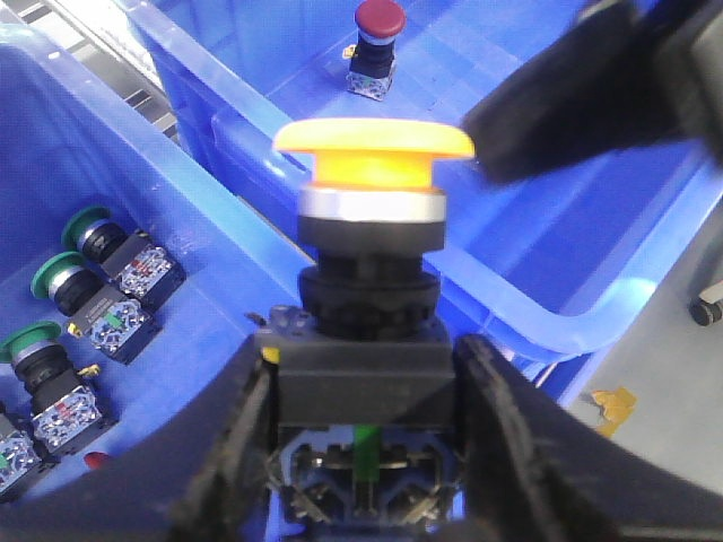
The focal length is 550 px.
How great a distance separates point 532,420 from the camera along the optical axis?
0.265 feet

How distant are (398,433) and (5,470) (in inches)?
12.12

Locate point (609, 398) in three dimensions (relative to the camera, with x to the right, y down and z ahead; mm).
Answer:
(514, 317, 1161)

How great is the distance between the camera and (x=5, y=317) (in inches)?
14.82

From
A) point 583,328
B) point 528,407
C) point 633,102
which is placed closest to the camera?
point 528,407

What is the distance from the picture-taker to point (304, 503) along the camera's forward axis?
103 mm

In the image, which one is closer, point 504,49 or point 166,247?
point 166,247

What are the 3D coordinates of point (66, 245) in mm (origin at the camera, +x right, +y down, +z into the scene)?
(-200, 0, 377)

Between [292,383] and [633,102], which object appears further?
[633,102]

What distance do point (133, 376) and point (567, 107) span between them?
321 millimetres

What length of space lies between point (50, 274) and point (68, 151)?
0.262 ft

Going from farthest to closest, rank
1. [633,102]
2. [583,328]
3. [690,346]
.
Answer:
[690,346] → [583,328] → [633,102]

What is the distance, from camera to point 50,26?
50.1cm

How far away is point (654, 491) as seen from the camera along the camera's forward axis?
0.062 metres

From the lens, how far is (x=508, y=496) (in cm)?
8.1

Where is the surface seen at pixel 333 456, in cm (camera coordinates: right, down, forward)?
(-0.5, 3.9, 10.2)

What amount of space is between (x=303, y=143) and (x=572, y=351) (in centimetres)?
16.2

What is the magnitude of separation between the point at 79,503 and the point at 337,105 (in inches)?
17.30

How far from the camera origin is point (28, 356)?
1.105 ft

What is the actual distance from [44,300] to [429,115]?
1.081ft

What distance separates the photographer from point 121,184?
336mm

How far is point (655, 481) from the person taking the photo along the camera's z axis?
0.213 feet

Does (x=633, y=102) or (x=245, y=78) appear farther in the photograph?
(x=245, y=78)
